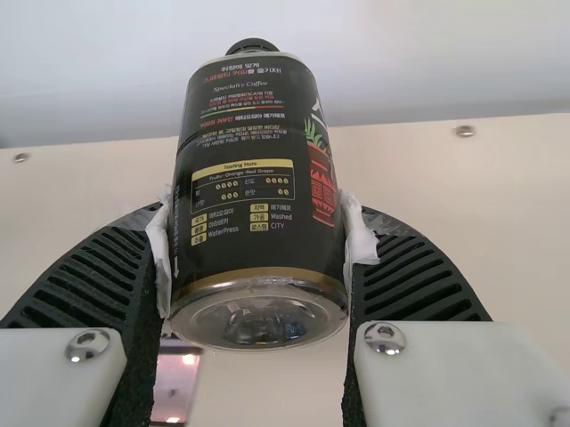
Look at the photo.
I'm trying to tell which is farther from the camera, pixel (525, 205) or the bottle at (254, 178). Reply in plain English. Pixel (525, 205), I'd say.
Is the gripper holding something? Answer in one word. Yes
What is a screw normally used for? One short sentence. It is used to fasten parts together.
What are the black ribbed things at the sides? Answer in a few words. The gripper's fingers
